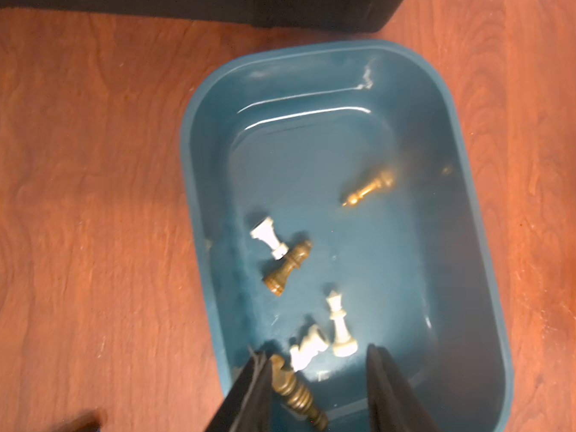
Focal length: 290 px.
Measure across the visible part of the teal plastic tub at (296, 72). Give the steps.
Real span ≈ 16.9 cm
Edges: (197, 255), (486, 238)
Span in the image = √((486 - 197)² + (255 - 238)²) = 289 px
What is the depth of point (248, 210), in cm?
21.5
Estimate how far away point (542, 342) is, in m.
0.26
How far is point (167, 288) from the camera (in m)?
0.21
